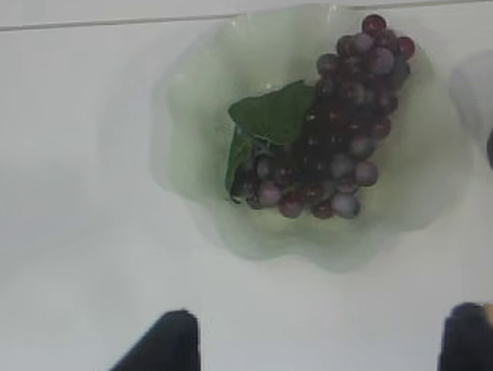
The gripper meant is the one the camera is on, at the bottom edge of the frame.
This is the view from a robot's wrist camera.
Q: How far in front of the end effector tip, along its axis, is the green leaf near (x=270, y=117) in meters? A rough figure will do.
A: About 0.41 m.
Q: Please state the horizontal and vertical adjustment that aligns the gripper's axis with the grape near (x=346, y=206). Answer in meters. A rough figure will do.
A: Right: 0.02 m, then down: 0.15 m.
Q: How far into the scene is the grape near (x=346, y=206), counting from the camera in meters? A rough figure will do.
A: About 0.54 m.
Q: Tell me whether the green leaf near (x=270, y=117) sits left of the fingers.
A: Yep.
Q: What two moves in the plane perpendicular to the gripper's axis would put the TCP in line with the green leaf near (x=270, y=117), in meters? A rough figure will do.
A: Left: 0.03 m, then down: 0.08 m.
